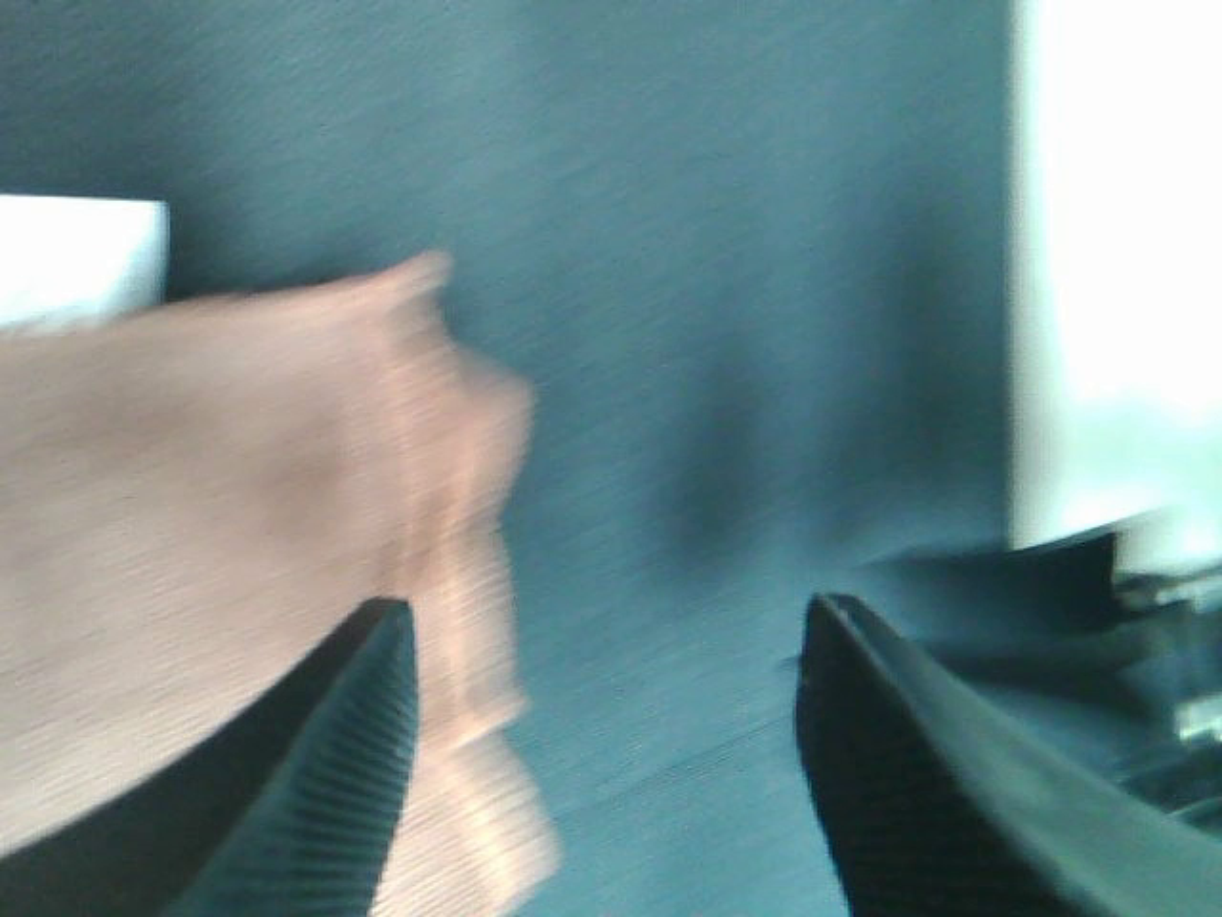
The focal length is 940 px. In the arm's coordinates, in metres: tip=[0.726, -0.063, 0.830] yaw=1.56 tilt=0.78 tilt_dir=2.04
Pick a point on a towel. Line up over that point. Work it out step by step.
Towel: at (210, 535)
Going straight down, the gripper lands at: (284, 556)
Gap right in the picture: about -0.014 m
Gap up in the picture: about 0.006 m
Picture right, in the arm's axes = (cos(yaw), sin(yaw)) = (cos(1.56), sin(1.56)) = (0.011, 1.000)
Picture up, in the arm's axes = (-sin(yaw), cos(yaw)) = (-1.000, 0.011)
Move = gap right * picture right + gap up * picture up = -0.014 * (0.011, 1.000) + 0.006 * (-1.000, 0.011) = (-0.006, -0.014) m
Target = tip + move = (0.726, -0.063) + (-0.006, -0.014) = (0.720, -0.077) m
Length of the move = sqrt((-0.006)^2 + (-0.014)^2) = 0.015 m
Lined up before moving (within 0.02 m)? 0.015 < 0.02, so yes
